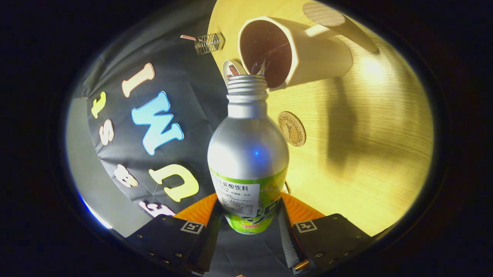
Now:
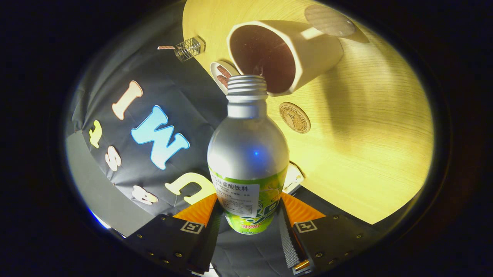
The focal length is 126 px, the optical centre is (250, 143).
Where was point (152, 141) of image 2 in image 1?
[149, 125]
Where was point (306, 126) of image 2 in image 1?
[301, 139]
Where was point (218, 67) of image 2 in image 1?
[230, 66]
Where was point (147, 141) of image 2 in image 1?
[144, 123]
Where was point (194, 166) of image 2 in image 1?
[182, 159]
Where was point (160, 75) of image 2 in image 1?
[174, 63]
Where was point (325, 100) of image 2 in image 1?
[325, 113]
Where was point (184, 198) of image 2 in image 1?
[164, 189]
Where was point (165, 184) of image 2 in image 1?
[149, 171]
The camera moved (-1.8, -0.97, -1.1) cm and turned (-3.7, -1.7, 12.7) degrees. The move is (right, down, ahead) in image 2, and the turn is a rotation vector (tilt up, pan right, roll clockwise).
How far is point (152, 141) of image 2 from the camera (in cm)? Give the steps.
Match in image 1: (149, 125)
Lens distortion: too large to triangulate
Estimated depth: about 61.4 cm
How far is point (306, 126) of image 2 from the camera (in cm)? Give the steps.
Match in image 1: (301, 139)
Lens distortion: small
With the camera's turn undone = (301, 139) rotated by (3.7, 1.7, -12.7) degrees = (303, 119)
Parallax in y = 119 - 126 = -7 px, too small to triangulate
Estimated depth: about 30.2 cm
